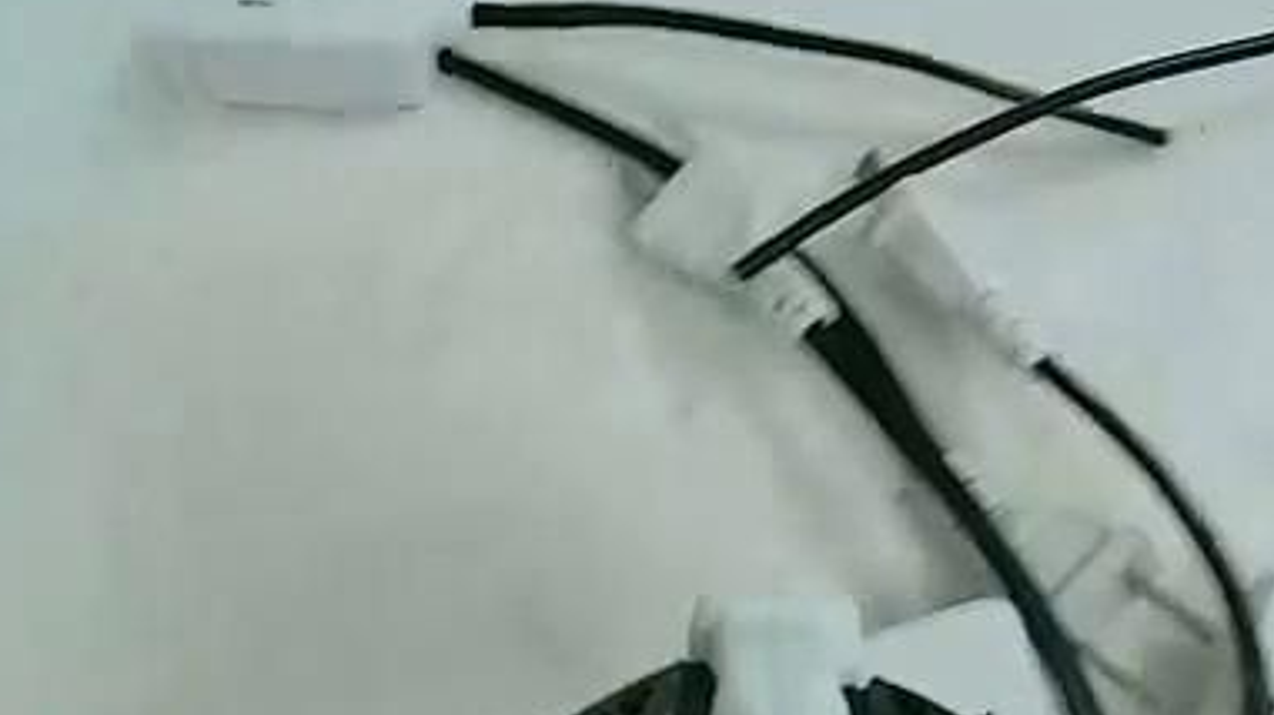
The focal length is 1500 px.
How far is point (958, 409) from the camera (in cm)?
24.3
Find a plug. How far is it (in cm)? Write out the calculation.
Position in the image: (279, 28)
Edges: (166, 16), (423, 35)
Apparent size = sqrt((423 - 166)^2 + (35 - 16)^2) = 258 px
Real size: about 4.4 cm
Depth = focal length * real size / apparent size = 1500 * 4.4 / 258 = 25.6 cm
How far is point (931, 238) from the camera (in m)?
0.25
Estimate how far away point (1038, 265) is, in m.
0.26
